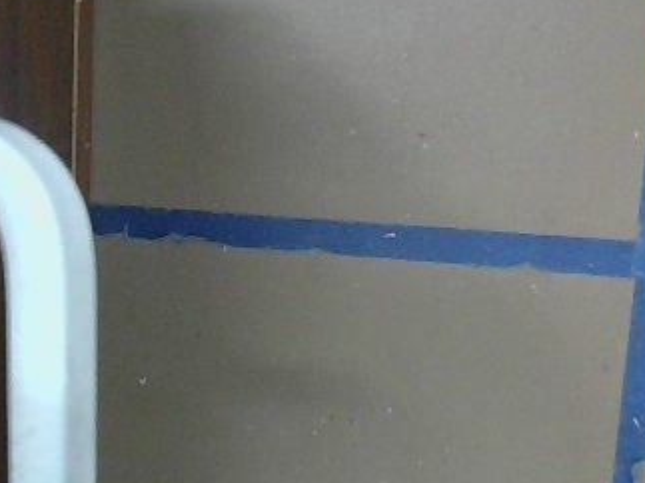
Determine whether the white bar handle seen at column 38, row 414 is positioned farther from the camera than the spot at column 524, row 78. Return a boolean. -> False
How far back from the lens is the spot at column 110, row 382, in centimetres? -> Approx. 27.8 cm
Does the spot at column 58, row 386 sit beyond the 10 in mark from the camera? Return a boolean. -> False
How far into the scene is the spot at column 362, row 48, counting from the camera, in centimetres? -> Approx. 25.8 cm
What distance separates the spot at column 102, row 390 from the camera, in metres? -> Approx. 0.279 m
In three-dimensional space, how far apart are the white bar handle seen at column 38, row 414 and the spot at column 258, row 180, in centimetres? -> Approx. 15.8 cm
